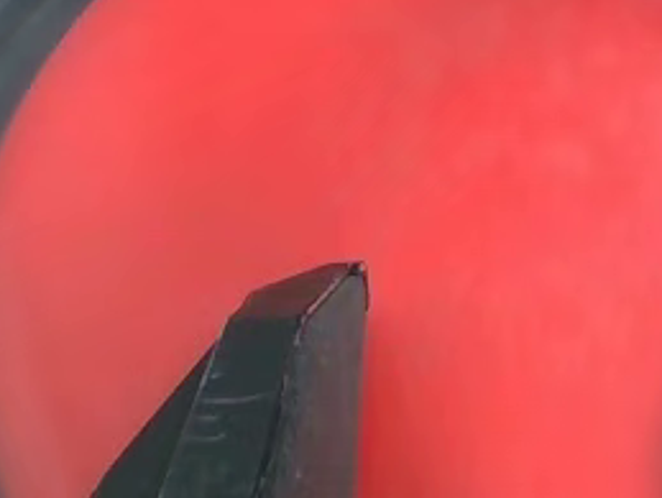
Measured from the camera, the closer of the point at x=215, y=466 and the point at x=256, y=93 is the point at x=215, y=466.
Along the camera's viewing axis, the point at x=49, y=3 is 14 cm out.
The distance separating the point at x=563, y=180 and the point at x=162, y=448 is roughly 6 cm.
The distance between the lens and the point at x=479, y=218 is 12 cm.
